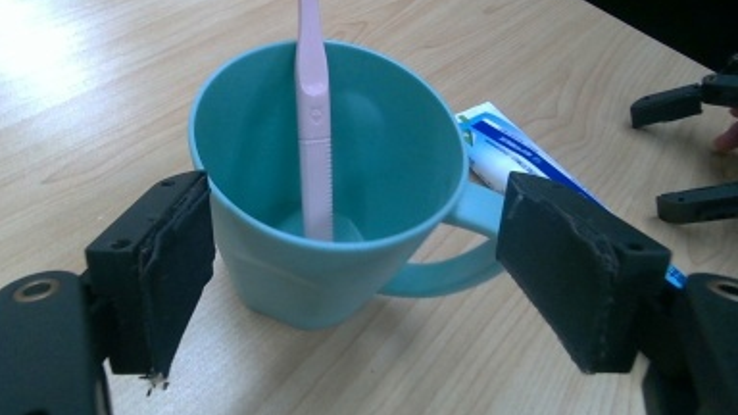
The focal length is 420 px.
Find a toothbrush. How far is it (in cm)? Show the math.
Location: (312, 83)
Edge pixels: (298, 107), (329, 105)
Span in the image = sqrt((329 - 298)^2 + (107 - 105)^2) = 31 px
True span ≈ 1.1 cm
Distance = focal length * true span / span in the image = 420 * 1.1 / 31 = 14.9 cm
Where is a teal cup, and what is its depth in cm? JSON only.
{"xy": [304, 279], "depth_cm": 12.9}
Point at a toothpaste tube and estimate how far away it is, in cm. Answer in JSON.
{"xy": [504, 152], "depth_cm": 25.3}
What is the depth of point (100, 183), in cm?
22.2
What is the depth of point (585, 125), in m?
0.310
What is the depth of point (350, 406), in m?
0.181
